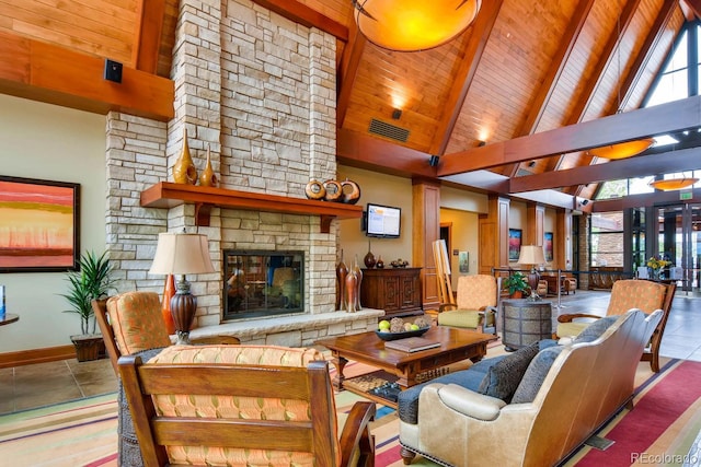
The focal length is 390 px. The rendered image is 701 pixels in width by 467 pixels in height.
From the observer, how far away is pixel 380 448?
2.42 m

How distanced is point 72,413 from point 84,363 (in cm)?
149

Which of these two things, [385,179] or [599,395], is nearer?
[599,395]

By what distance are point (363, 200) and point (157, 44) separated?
13.9ft

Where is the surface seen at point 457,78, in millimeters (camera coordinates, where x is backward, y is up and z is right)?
(-7508, 2986, 2050)

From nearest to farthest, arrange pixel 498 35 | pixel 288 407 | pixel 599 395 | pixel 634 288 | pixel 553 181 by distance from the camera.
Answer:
pixel 288 407, pixel 599 395, pixel 634 288, pixel 498 35, pixel 553 181

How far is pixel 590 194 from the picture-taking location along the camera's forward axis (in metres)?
13.8

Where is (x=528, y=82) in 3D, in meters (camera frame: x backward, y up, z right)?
(-8.70, 3.36, 3.96)

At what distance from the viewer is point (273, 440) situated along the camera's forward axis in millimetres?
1094

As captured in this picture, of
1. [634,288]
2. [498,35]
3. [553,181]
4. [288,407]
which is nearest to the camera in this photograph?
[288,407]

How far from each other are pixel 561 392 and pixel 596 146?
552 centimetres

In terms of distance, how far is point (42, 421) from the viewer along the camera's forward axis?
2.82m

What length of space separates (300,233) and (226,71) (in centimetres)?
231

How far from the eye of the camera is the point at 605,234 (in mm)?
14086

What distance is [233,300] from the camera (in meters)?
4.99

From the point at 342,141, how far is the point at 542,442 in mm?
5519

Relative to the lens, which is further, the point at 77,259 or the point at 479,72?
the point at 479,72

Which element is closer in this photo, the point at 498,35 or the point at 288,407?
the point at 288,407

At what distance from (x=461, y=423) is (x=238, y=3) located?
532 centimetres

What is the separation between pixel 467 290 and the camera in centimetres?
574

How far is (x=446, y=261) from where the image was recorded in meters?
7.22

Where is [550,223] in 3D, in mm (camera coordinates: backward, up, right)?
(-13219, 333, 6757)

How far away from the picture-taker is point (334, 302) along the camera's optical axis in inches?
227
